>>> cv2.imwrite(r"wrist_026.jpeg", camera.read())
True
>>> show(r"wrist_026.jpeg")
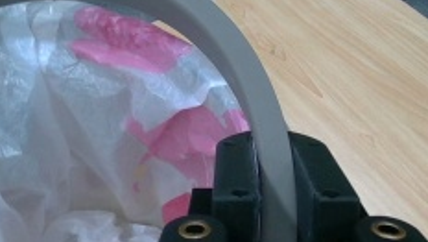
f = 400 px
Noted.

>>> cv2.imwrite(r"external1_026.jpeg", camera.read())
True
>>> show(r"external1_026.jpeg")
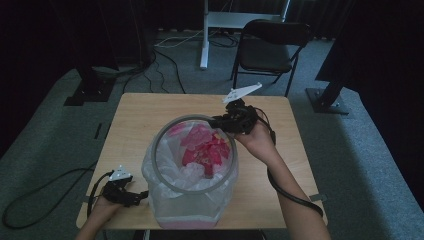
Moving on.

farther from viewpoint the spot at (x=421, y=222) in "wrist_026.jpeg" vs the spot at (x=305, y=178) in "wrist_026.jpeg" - The spot at (x=421, y=222) in "wrist_026.jpeg"
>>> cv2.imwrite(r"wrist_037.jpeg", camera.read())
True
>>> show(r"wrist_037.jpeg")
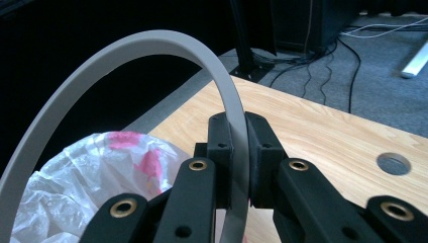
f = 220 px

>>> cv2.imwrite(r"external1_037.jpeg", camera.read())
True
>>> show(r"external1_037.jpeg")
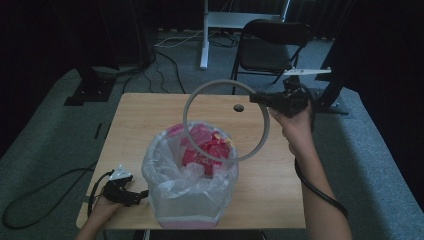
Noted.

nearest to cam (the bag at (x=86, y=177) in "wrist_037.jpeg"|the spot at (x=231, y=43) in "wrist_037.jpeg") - The bag at (x=86, y=177) in "wrist_037.jpeg"
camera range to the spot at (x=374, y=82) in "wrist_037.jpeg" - 133.1 cm
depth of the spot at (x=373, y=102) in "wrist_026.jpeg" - 45.2 cm
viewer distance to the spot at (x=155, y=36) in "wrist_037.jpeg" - 15.2 cm
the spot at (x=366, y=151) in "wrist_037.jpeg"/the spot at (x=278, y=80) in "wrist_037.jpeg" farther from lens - The spot at (x=278, y=80) in "wrist_037.jpeg"
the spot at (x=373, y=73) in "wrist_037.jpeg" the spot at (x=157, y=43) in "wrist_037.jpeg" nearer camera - The spot at (x=157, y=43) in "wrist_037.jpeg"
